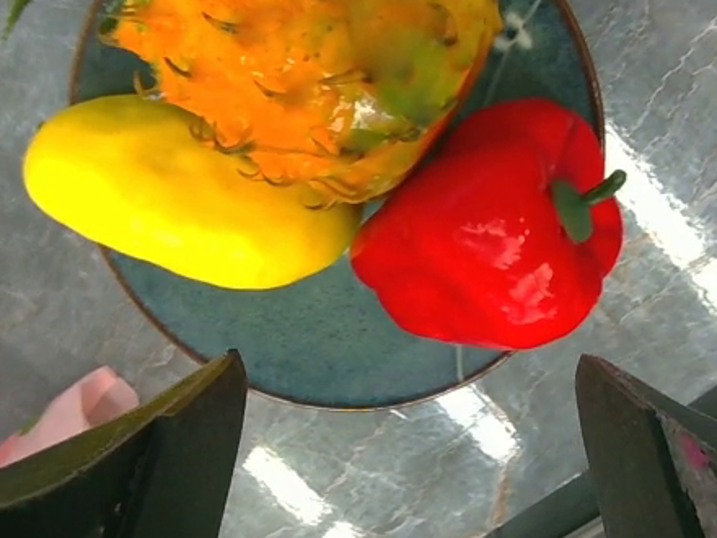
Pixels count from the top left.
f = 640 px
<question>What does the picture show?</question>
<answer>A gripper is over a grey marbled surface, where a round plate holds a red bell pepper, a smooth yellow fruit and a spiky orange fruit.</answer>
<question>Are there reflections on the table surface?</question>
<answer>Yes, bright white glare</answer>
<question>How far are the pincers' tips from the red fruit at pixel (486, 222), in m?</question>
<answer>The distance separating the red fruit at pixel (486, 222) from the fingertips is 0.052 m.</answer>
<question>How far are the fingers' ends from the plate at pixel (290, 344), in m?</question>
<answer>The separation between the fingertips and the plate at pixel (290, 344) measures 0.145 m.</answer>
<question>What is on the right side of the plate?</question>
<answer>A red bell pepper</answer>
